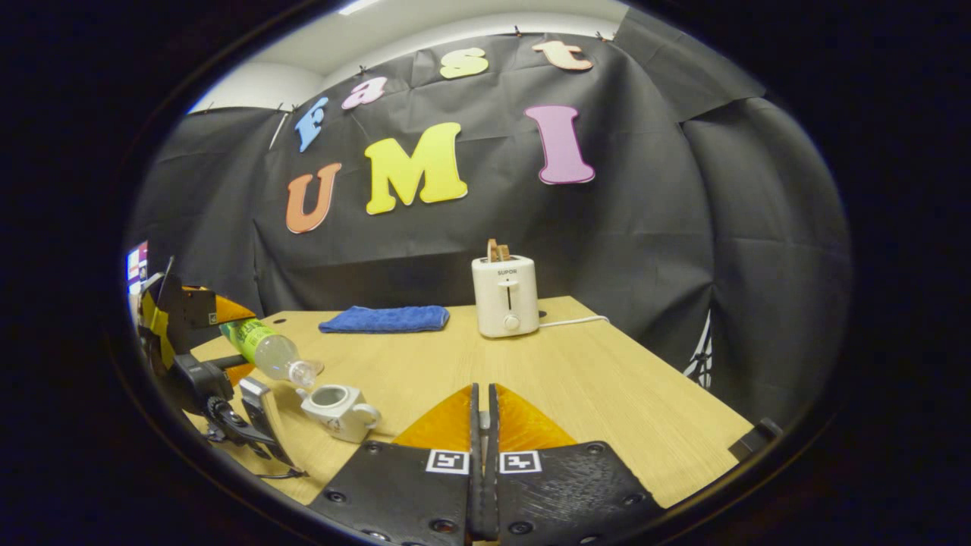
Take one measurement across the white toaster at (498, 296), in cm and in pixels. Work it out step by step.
Actual size ~ 12.5 cm
Edges: (475, 298), (537, 293)
Apparent size = sqrt((537 - 475)**2 + (298 - 293)**2) = 62 px
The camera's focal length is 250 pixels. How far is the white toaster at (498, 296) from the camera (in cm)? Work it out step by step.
Depth = focal length * actual size / apparent size = 250 * 12.5 / 62 = 50.4 cm
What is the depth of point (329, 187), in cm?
79.1
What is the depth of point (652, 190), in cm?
53.7
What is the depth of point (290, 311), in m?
0.913
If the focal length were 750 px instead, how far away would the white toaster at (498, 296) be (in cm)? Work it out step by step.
Depth = focal length * actual size / apparent size = 750 * 12.5 / 62 = 151.2 cm
